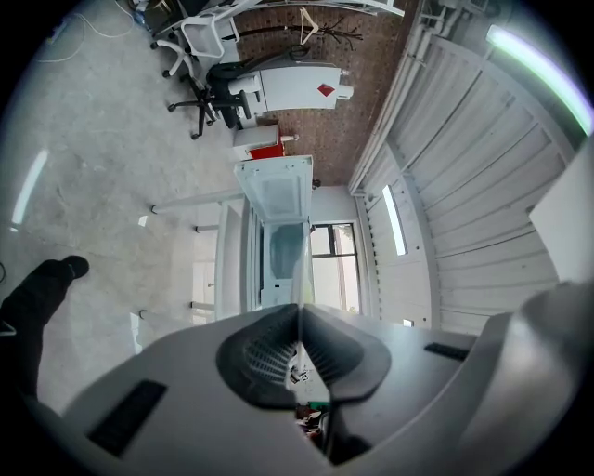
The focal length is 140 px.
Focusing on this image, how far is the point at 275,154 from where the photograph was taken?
209.1cm

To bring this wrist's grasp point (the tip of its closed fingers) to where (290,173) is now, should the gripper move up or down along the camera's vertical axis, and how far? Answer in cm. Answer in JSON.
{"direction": "up", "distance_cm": 24.1}

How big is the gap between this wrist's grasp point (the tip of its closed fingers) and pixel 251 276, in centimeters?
47.6

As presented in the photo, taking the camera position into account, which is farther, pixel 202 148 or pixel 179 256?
pixel 202 148

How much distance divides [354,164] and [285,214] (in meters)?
3.16

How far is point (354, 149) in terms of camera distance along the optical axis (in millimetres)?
2557

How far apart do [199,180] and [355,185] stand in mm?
3270

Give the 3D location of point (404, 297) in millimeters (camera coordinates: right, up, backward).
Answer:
(1943, -1127, -2071)

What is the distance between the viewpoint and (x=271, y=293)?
1.855 ft

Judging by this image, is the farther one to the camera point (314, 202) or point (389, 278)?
point (314, 202)

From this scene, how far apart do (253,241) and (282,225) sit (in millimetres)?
172

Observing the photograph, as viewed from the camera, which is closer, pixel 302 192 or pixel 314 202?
pixel 302 192

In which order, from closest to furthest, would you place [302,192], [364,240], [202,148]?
[302,192] → [202,148] → [364,240]

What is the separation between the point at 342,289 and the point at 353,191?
2.55m

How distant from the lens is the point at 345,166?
3.07 m

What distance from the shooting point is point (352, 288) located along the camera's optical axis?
10.917 ft

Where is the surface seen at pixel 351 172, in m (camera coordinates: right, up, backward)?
(1.358, 1.619, -3.241)

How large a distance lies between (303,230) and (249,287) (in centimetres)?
35.9

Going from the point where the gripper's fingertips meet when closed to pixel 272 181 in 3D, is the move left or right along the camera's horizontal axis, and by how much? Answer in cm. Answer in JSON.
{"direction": "left", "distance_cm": 8.9}

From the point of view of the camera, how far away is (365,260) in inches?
129.19

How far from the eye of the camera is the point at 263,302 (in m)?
0.55

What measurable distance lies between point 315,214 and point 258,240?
3115 mm

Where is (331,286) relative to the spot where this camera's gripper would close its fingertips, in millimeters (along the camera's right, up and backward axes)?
(854, -1224, -3257)

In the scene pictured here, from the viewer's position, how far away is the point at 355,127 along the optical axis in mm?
2067

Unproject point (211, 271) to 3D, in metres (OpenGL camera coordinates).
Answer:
(-0.889, -0.367, -1.283)

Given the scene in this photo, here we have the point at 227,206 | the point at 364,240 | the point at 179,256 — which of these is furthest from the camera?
the point at 364,240

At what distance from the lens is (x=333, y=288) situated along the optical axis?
11.008 ft
